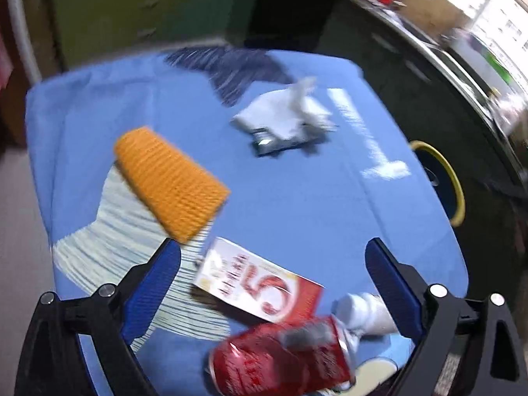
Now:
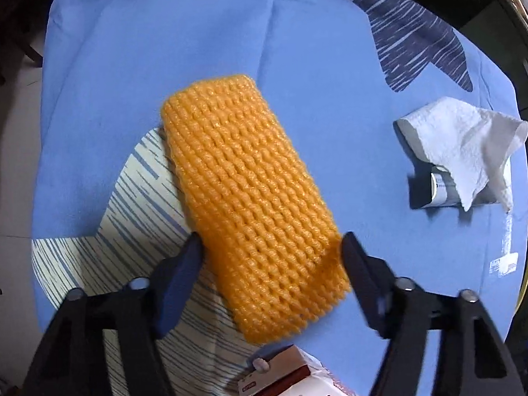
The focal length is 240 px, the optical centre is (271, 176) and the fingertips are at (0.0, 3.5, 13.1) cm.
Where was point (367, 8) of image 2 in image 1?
[204, 69]
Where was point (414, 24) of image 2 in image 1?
[237, 64]
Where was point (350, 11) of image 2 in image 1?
[194, 76]
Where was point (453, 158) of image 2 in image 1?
[269, 121]
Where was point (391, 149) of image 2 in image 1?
[234, 133]
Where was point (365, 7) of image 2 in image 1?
[203, 69]
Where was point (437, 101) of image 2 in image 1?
[255, 98]
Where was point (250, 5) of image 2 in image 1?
[142, 92]
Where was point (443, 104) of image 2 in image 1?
[260, 98]
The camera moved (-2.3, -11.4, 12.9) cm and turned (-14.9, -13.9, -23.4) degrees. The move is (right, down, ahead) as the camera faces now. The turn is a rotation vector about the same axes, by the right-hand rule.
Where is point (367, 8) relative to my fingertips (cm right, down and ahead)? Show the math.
Same point in image 1: (204, 69)
Lens distortion: too large to triangulate
Estimated depth ~ 16.9 cm
Right of the camera ~ 8.8 cm
Down from the camera ~ -15.6 cm
Offset = (right, down, depth) - fingertips = (8.8, -15.6, 16.9) - (0.0, 3.5, 13.1) = (8.8, -19.1, 3.8) cm
Would the fingertips close on that exact spot? no
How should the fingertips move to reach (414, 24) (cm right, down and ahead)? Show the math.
Same point in image 1: (237, 64)
Lens distortion: too large to triangulate
Estimated depth ~ 17.6 cm
Right of the camera ~ 14.6 cm
Down from the camera ~ -15.6 cm
Offset = (right, down, depth) - fingertips = (14.6, -15.6, 17.6) - (0.0, 3.5, 13.1) = (14.6, -19.1, 4.5) cm
Would the fingertips close on that exact spot? no
